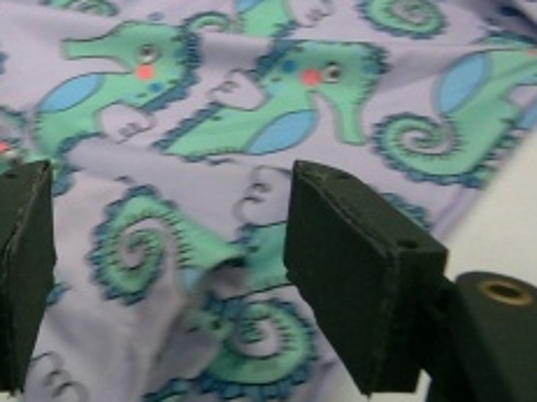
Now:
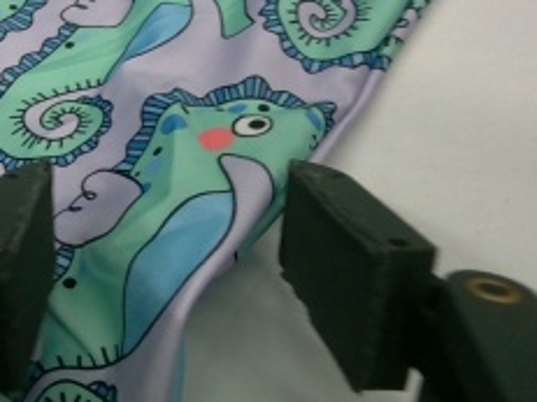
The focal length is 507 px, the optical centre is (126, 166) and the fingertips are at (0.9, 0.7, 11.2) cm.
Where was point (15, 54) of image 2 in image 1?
[175, 119]
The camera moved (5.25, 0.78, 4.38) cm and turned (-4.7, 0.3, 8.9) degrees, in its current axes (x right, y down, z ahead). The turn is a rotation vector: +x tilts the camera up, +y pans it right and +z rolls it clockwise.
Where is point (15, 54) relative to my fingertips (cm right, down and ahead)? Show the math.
Match in image 1: (175, 119)
Lens distortion: small
With the camera's turn undone = (175, 119) rotated by (4.7, -0.3, -8.9) degrees = (162, 70)
Shift in x = 162 − 15 = 147 px
Pixels from centre = 162 − 126 = 36 px
Depth = (focal length × move right − pixels from centre × move ahead) / shift = (507 × 5.25 − 36 × 4.38) / 147 = (2661.75 − 157.68) / 147 = 2504.07 / 147 = 17.0 cm
Right of the camera = (x − centre x) × depth / focal length = (15 − 126) × 17.0 / 507 = -3.7 cm
Down from the camera = (y − centre y) × depth / focal length = (54 − 166) × 17.0 / 507 = -3.8 cm
Offset = (right, down, depth) − fingertips = (-3.7, -3.8, 17.0) − (0.9, 0.7, 11.2) = (-4.6, -4.5, 5.8) cm
Between the fingers? no
